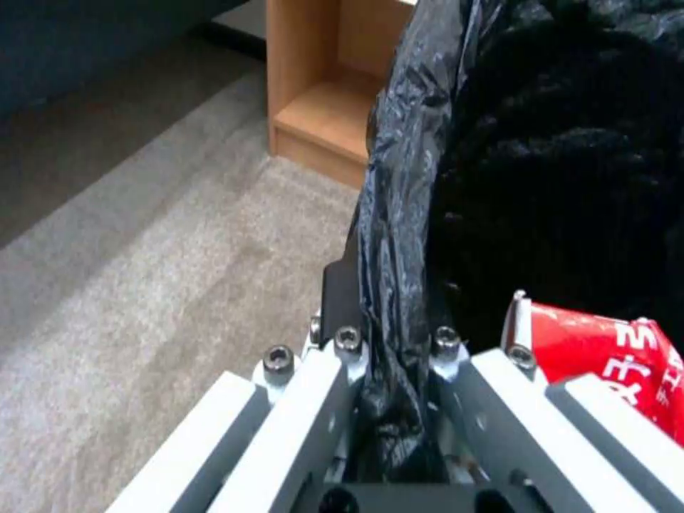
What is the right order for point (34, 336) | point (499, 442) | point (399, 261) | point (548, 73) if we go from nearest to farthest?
point (499, 442), point (399, 261), point (548, 73), point (34, 336)

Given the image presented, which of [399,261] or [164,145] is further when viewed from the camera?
[164,145]

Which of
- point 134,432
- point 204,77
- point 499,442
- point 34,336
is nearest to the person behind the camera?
point 499,442

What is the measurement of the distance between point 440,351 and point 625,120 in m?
0.15

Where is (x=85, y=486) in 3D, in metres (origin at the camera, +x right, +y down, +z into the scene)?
(-0.263, 0.179, 0.355)

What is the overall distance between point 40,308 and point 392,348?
565 millimetres

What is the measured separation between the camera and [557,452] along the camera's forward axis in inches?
2.39

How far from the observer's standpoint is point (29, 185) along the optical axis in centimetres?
59.7

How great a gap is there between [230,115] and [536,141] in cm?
75.9

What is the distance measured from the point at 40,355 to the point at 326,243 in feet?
1.33

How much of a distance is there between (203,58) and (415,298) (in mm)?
1058

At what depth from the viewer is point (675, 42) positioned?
147 mm

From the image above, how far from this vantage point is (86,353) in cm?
43.7

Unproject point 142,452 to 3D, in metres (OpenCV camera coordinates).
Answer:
(-0.220, 0.163, 0.381)

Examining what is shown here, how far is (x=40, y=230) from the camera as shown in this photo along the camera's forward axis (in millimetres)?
542

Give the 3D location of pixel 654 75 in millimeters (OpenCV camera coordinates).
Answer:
(140, -61, 154)

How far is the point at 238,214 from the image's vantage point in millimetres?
619

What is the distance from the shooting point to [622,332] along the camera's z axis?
0.411 feet

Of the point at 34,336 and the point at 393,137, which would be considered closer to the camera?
the point at 393,137

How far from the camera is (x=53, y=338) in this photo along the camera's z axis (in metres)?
0.44

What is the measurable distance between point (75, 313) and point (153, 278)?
0.10 m

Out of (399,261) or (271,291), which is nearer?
(399,261)

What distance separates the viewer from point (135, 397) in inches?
16.24
